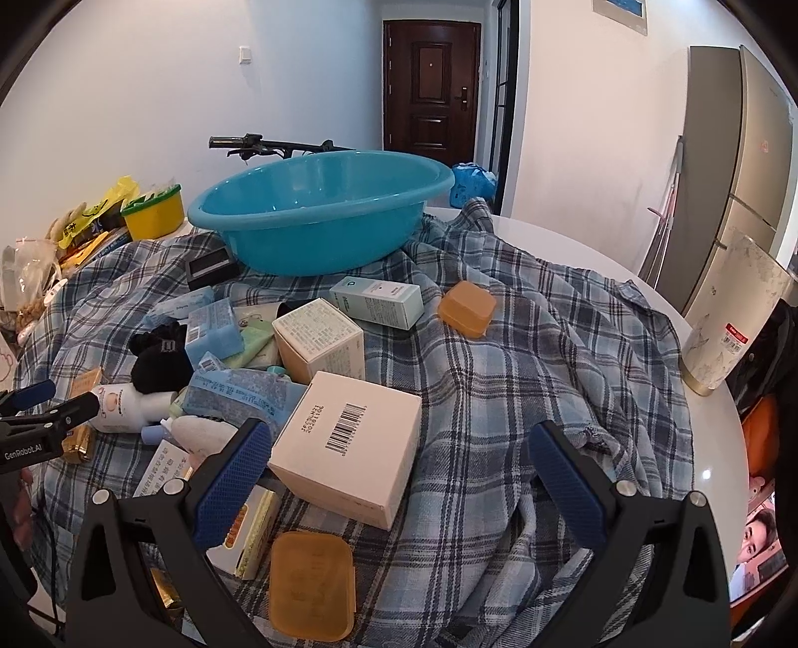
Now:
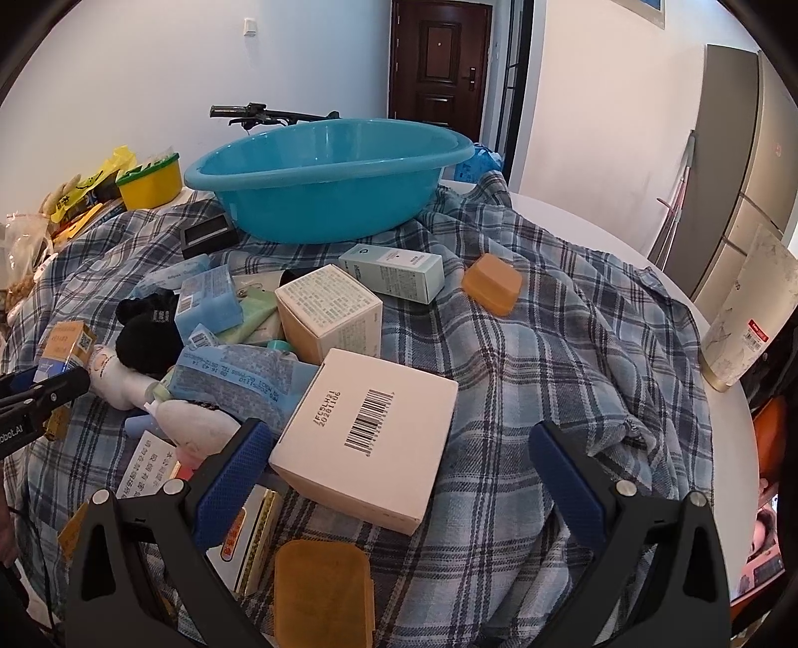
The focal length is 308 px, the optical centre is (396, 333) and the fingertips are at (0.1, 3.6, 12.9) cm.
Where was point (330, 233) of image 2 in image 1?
[323, 265]
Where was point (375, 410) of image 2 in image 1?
[350, 420]
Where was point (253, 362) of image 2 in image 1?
[253, 383]
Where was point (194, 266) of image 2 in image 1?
[200, 298]
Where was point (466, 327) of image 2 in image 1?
[439, 350]
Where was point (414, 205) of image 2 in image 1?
[401, 235]
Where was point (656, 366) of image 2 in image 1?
[631, 376]
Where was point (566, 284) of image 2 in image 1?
[540, 305]
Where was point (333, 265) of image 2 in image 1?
[322, 299]
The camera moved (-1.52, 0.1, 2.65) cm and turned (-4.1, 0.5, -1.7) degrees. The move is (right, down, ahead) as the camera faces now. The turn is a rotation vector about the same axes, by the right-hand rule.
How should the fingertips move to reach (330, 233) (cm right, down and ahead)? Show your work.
Match in image 1: (323, 265)
Lens distortion: small
Corrected for the turn = (323, 265) rotated by (4.1, -0.5, 1.7) degrees = (321, 239)
Disparity in x = 321 - 330 = -9 px, too small to triangulate
Estimated depth ~ 27.9 cm
Right of the camera ~ -6.3 cm
Down from the camera ~ -9.6 cm
From the fingertips = (right, down, depth) - fingertips = (-6.3, -9.6, 27.9) - (0.1, 3.6, 12.9) = (-6.4, -13.2, 15.0) cm
If I closed now, would that point be between the fingertips? no
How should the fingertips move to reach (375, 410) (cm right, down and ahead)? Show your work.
Match in image 1: (350, 420)
Lens distortion: too large to triangulate
Estimated depth ~ 11.1 cm
Right of the camera = (x - centre x) * depth / focal length = (375 - 396) * 11.1 / 308 = -0.8 cm
Down from the camera = (y - centre y) * depth / focal length = (410 - 333) * 11.1 / 308 = 2.8 cm
From the fingertips = (right, down, depth) - fingertips = (-0.8, 2.8, 11.1) - (0.1, 3.6, 12.9) = (-0.9, -0.8, -1.8) cm
If I closed now, would that point be between the fingertips? maybe
